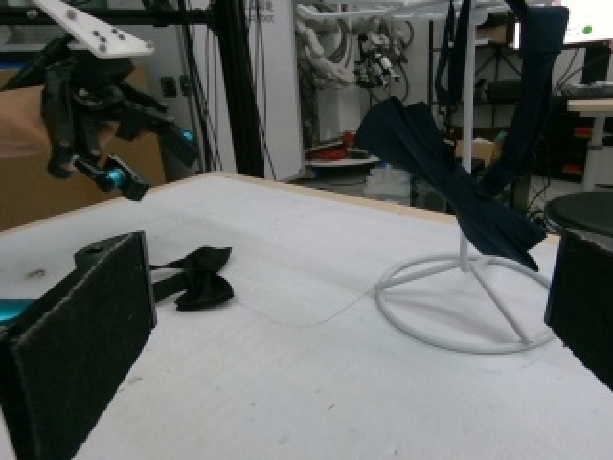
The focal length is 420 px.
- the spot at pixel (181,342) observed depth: 0.30 meters.
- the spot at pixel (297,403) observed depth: 0.24 meters.
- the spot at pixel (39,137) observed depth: 0.36 meters.
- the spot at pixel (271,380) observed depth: 0.26 meters.
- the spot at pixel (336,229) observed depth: 0.47 meters.
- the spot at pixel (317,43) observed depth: 2.81 meters.
